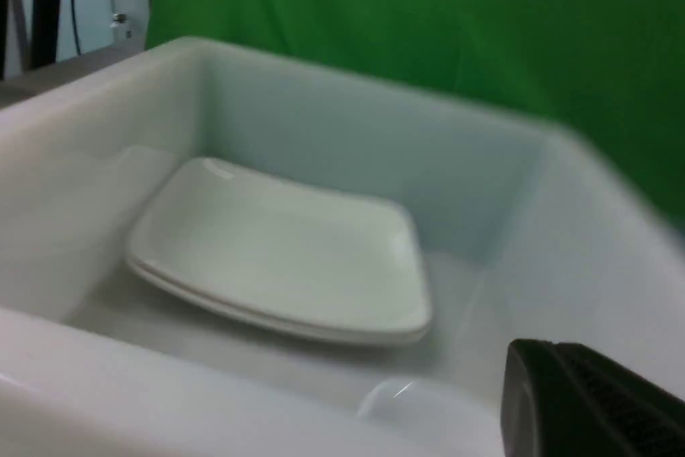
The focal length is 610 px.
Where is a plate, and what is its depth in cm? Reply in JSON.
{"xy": [290, 255], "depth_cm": 50.4}
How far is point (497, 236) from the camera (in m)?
0.63
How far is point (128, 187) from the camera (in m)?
0.45
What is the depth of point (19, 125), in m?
0.30
